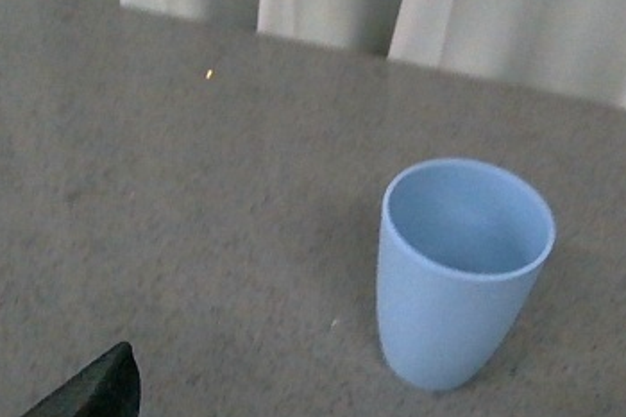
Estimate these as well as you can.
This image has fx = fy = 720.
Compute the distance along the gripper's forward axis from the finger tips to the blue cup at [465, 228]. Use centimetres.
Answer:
24.7 centimetres.
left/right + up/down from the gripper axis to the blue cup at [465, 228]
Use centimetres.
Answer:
4.5 centimetres to the right, then 12.3 centimetres down.
